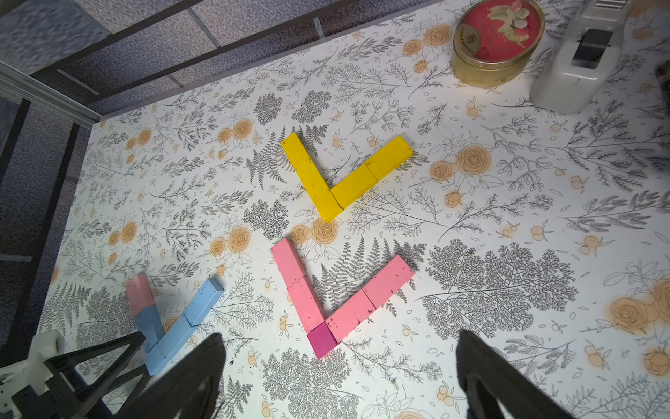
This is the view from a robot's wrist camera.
[request] In the tool frame, what's the up-or-down component of the offset to the white-grey box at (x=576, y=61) from the tool axis?
[reply] 11.0 centimeters up.
[request] In the tool frame, what's the up-or-down component of the offset to the round red-and-gold tin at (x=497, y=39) from the tool axis?
[reply] 13.6 centimeters up.
[request] Does aligning the hand with the magenta cube involve moving right?
[reply] No.
[request] sideways offset the white-grey box vs gripper
[reply] 25.9 centimeters to the right.
[request] Estimate how much forward motion is left before the fingertips draw even with the round red-and-gold tin.
[reply] Around 29.5 centimeters.
[request] what's the side-to-side gap from the fingers to the round red-and-gold tin
[reply] 19.8 centimeters to the right.
[request] What's the remaining forward stroke to the white-grey box?
[reply] Around 24.0 centimeters.
